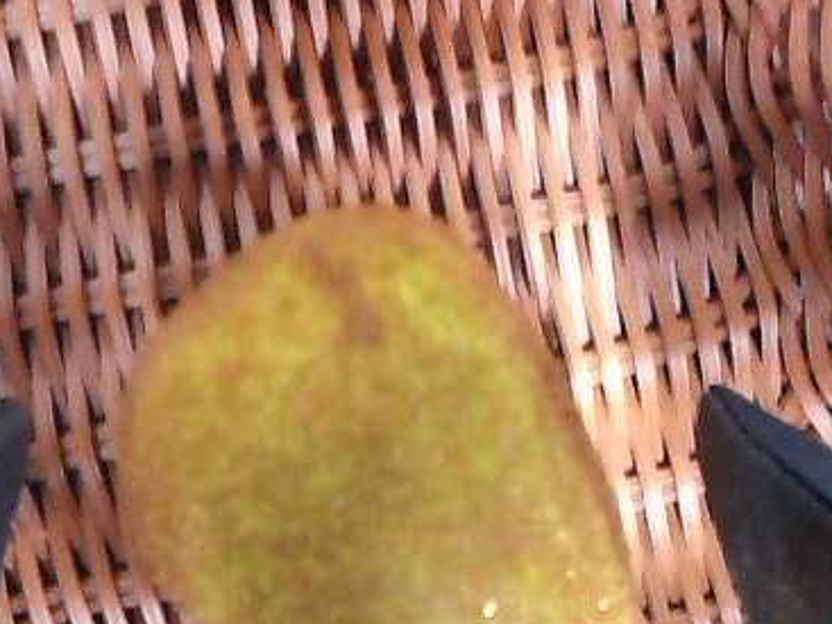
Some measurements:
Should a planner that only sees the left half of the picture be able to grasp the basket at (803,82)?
no
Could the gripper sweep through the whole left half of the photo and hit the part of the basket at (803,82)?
no
